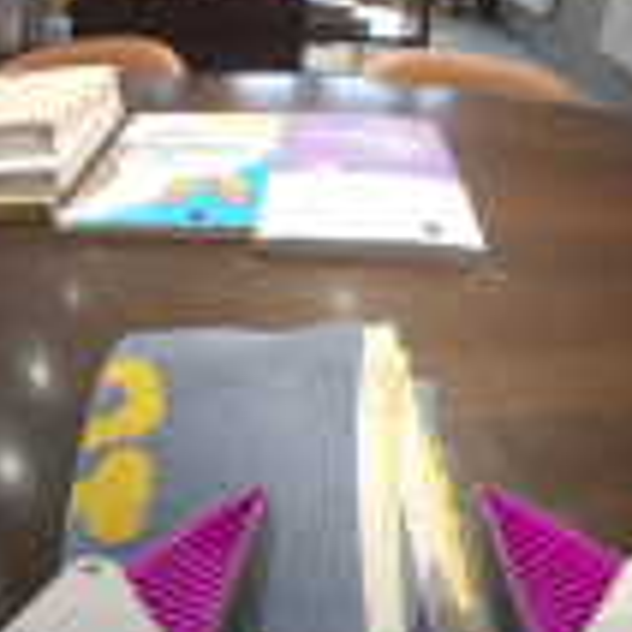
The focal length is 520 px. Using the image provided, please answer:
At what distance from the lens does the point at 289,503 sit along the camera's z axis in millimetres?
216

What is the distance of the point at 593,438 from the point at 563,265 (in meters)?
0.18

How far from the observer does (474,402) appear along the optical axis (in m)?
0.32

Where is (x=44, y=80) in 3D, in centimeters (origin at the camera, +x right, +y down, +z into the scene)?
(-31.9, -26.2, 49.5)

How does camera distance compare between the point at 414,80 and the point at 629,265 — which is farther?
the point at 414,80

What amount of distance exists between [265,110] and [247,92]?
7.9 cm

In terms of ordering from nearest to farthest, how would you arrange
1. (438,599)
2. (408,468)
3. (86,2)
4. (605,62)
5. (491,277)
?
(438,599), (408,468), (491,277), (86,2), (605,62)

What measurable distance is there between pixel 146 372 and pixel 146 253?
7.27 inches

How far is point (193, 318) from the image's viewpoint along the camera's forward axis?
1.190 ft

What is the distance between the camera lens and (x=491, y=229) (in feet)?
1.51

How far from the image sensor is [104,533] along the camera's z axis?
0.623ft

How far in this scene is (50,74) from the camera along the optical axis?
514mm

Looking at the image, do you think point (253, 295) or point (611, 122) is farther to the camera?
point (611, 122)

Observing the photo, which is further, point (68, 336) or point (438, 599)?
point (68, 336)

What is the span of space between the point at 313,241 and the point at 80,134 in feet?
0.90

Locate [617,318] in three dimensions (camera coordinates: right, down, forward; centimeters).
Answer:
(24.6, 0.5, 37.9)

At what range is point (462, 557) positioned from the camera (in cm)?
22.8

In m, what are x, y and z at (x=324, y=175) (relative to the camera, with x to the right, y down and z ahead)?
(0.007, -0.133, 0.484)

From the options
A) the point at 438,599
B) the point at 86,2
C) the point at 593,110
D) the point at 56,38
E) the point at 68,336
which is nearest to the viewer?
the point at 438,599

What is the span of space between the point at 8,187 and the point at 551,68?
174.41 inches

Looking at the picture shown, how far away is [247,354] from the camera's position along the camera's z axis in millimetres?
270

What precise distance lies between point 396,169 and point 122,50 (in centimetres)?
59.2

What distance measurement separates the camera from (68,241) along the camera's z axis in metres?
0.42
